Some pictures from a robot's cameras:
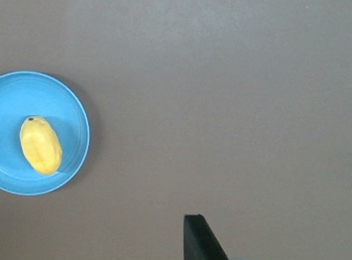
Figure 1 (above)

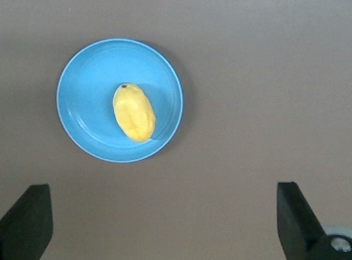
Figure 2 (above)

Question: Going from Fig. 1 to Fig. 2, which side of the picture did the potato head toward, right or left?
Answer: right

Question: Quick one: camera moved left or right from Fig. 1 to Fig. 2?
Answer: left

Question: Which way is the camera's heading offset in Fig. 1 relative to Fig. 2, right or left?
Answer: right

